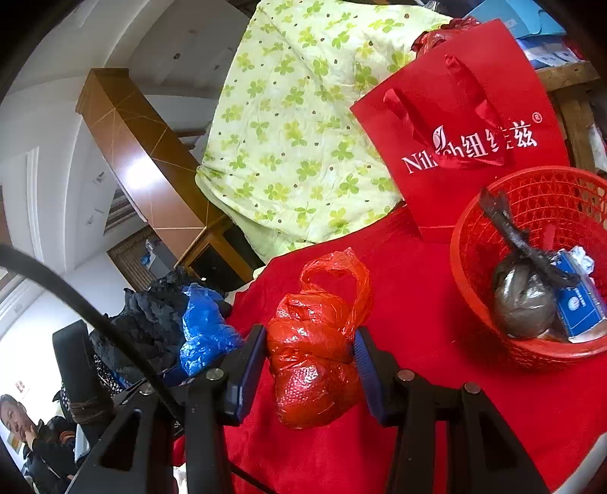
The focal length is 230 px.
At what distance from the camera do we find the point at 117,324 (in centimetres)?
80.5

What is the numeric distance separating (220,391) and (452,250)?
223mm

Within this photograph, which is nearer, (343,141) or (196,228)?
(343,141)

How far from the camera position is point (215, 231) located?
121.2 cm

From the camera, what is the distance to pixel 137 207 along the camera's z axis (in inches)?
47.90

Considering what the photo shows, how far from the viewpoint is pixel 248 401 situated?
0.073 m

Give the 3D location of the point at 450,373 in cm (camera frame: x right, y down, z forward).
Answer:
(17.6, 13.1, 22.7)

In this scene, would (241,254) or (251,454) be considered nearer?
(251,454)

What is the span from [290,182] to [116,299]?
4.239m

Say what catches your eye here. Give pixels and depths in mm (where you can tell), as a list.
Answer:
- knotted bag (315, 342): 104 mm
- basket (474, 281)
- gift bag (474, 95)
- tied bag (524, 296)
- quilt (295, 125): 989 mm

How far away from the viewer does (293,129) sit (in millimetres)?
1001

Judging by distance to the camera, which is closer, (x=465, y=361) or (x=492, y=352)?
(x=492, y=352)

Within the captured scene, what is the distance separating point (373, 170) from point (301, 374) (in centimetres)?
100.7

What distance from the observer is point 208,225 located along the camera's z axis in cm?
118.3

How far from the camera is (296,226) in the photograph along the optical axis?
1.072 metres

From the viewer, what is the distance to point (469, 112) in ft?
0.669

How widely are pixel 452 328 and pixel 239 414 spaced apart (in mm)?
315

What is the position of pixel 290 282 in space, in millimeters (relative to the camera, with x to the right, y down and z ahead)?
(-65, 56, 859)
